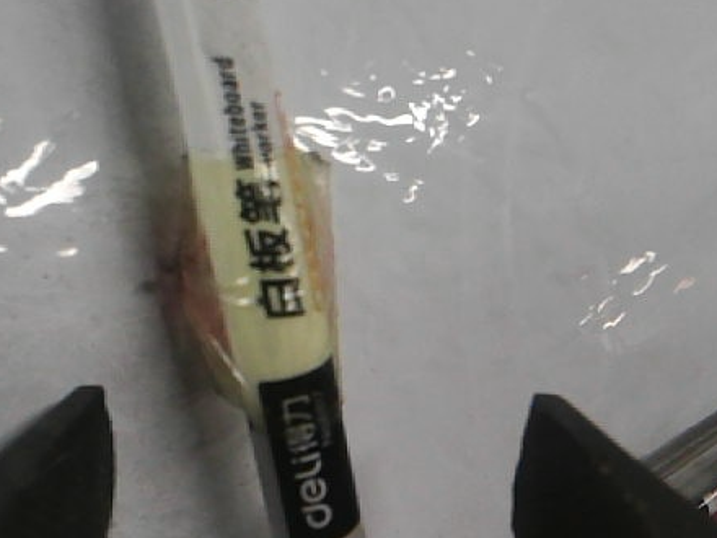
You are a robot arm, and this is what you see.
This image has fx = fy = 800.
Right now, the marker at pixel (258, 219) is 3.4 cm from the gripper tips.
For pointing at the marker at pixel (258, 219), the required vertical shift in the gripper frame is up.
